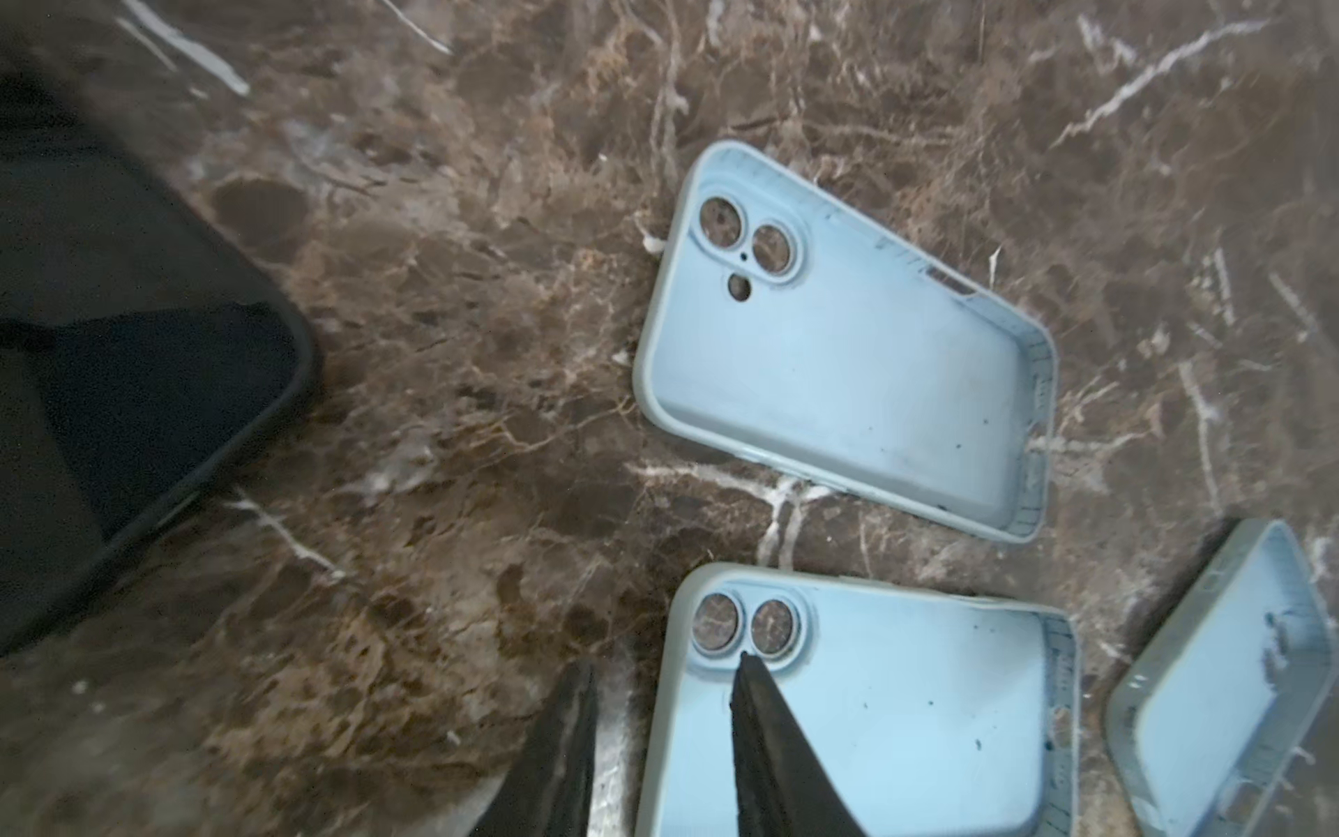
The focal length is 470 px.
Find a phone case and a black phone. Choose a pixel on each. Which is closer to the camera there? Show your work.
Phone case: at (872, 376), depth ≈ 14.7 cm
Black phone: at (160, 358), depth ≈ 8.2 cm
Compare the depths: 8.2 < 14.7
Answer: black phone
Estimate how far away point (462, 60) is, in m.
0.114
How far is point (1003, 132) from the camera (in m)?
0.186
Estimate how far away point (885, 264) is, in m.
0.150
